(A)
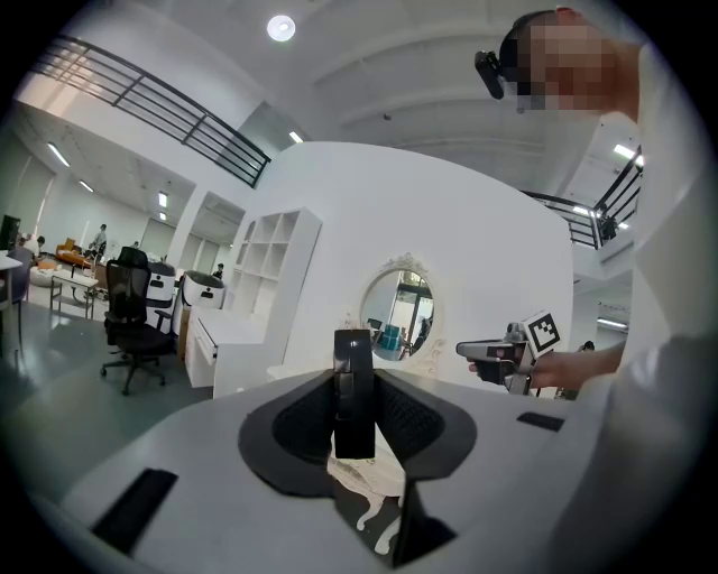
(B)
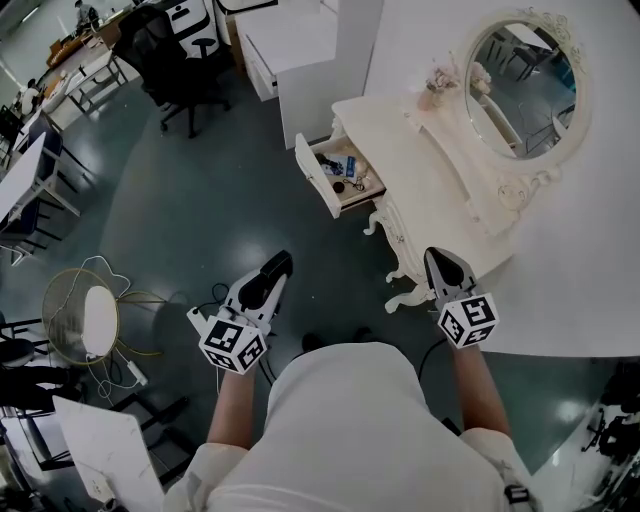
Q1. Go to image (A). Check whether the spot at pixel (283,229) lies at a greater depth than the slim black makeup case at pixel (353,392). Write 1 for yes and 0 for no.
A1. 1

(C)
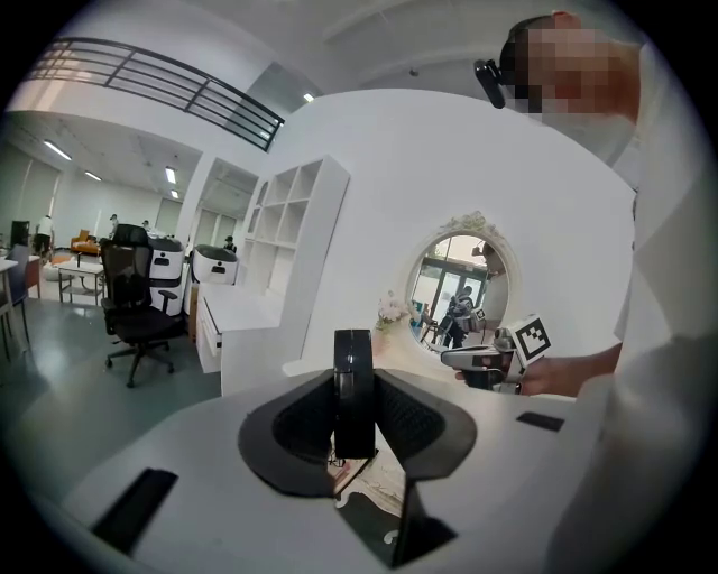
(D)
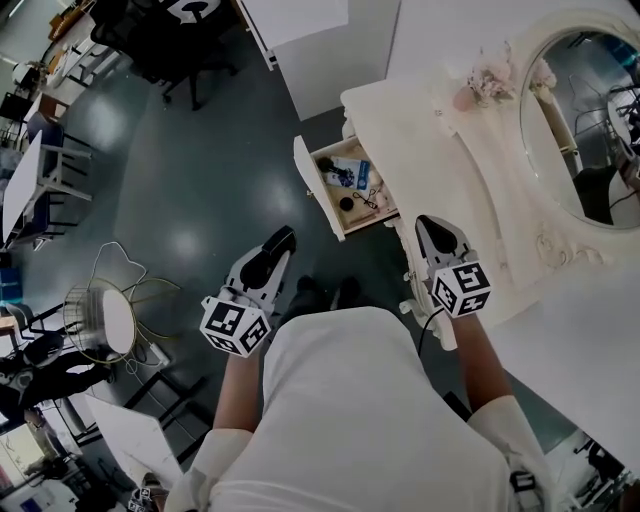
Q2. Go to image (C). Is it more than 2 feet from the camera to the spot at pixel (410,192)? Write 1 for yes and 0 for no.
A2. 1

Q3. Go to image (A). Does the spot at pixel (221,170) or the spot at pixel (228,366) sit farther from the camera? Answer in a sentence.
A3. Comparing the spot at pixel (228,366) and the spot at pixel (221,170), the more distant object is the spot at pixel (221,170).

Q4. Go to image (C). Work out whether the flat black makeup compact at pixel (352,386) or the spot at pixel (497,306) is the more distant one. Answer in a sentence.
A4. Comparing the spot at pixel (497,306) and the flat black makeup compact at pixel (352,386), the more distant object is the spot at pixel (497,306).

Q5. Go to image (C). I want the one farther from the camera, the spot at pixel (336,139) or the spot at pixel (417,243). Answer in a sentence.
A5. Comparing how far the spot at pixel (336,139) and the spot at pixel (417,243) are from the camera, the farther is the spot at pixel (336,139).

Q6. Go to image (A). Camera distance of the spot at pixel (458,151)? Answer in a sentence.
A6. The spot at pixel (458,151) has a depth from the camera of 7.3 feet.

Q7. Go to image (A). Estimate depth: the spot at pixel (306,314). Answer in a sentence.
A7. The spot at pixel (306,314) has a depth from the camera of 4.4 feet.

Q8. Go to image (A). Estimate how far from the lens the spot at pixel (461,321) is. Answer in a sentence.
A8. Looking through the camera, the spot at pixel (461,321) is about 2.7 feet away.

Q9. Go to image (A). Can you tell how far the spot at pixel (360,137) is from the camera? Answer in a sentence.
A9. The photo places the spot at pixel (360,137) at a depth of 10.5 feet.

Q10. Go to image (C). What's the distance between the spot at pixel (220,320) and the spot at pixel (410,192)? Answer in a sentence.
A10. Between the spot at pixel (220,320) and the spot at pixel (410,192), the distance is 4.2 feet.

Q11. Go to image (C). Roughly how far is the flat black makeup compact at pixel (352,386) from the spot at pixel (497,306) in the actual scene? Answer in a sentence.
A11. The direct distance between the flat black makeup compact at pixel (352,386) and the spot at pixel (497,306) works out to 2.6 feet.

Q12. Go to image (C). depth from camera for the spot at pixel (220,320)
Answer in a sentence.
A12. The camera sees the spot at pixel (220,320) at a depth of 2.6 feet.

